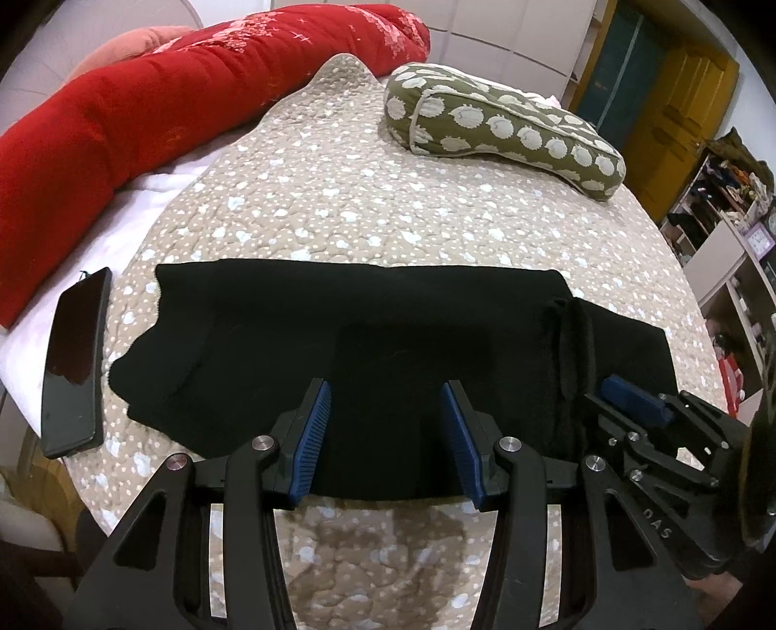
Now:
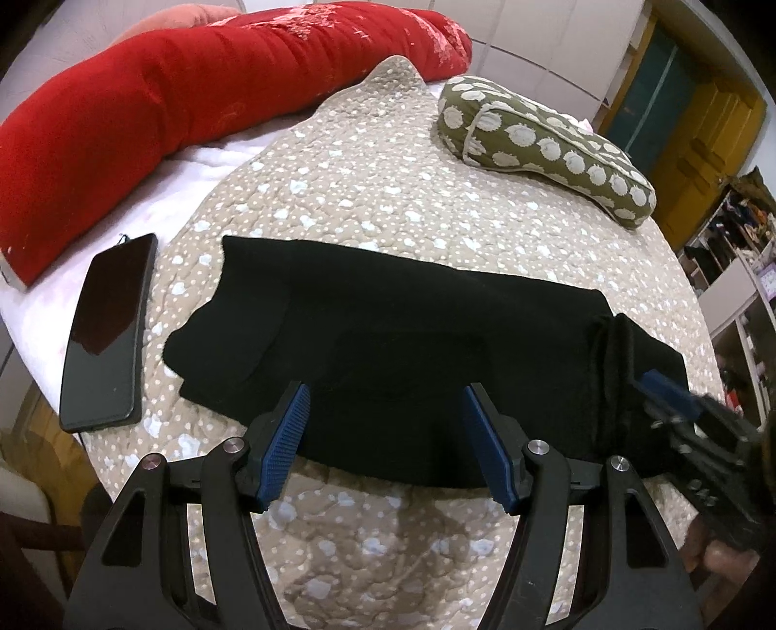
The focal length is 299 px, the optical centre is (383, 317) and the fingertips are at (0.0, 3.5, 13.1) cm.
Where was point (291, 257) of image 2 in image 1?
[215, 277]
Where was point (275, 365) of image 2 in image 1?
[200, 383]
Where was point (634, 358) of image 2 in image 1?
[595, 345]
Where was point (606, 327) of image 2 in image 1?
[559, 314]
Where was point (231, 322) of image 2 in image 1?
[167, 346]
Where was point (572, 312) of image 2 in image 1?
[523, 298]
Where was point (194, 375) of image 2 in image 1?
[137, 399]
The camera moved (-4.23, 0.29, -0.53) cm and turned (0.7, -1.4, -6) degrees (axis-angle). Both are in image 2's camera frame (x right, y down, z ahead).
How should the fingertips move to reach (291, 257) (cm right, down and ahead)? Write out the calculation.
Same point in image 1: (215, 277)
Lens distortion: too large to triangulate
Depth: about 17.3 cm
Right of the camera: about -5.6 cm
Down from the camera: about -3.6 cm
Offset = (right, down, depth) - fingertips = (-5.6, -3.6, 17.3) - (0.0, 3.5, 13.1) = (-5.6, -7.1, 4.2) cm
Between the fingers? no
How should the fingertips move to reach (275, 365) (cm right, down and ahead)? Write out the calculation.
Same point in image 1: (200, 383)
Lens distortion: too large to triangulate
Depth: about 14.1 cm
Right of the camera: about -5.4 cm
Down from the camera: about 2.4 cm
Offset = (right, down, depth) - fingertips = (-5.4, 2.4, 14.1) - (0.0, 3.5, 13.1) = (-5.4, -1.1, 1.0) cm
Between the fingers? no
